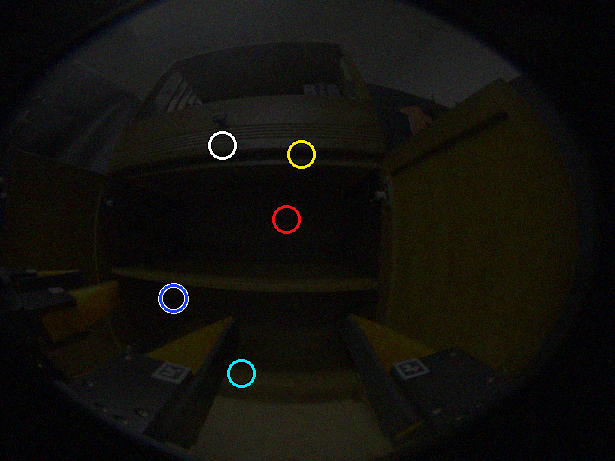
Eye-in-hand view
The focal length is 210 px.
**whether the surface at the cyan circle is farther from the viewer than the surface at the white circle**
yes

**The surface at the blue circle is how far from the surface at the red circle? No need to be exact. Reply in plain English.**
In the real scene, the surface at the red circle and the surface at the blue circle are separated by 48 centimetres, point to point.

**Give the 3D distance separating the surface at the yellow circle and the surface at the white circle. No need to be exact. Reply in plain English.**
The vector from the surface at the yellow circle to the surface at the white circle has a length of 13 centimetres.

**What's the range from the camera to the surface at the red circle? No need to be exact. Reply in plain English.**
The camera is separated from the surface at the red circle by 66 centimetres.

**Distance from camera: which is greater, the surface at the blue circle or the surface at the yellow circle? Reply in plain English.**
Of the surface at the blue circle and the surface at the yellow circle, the more remote from the camera is the surface at the blue circle.

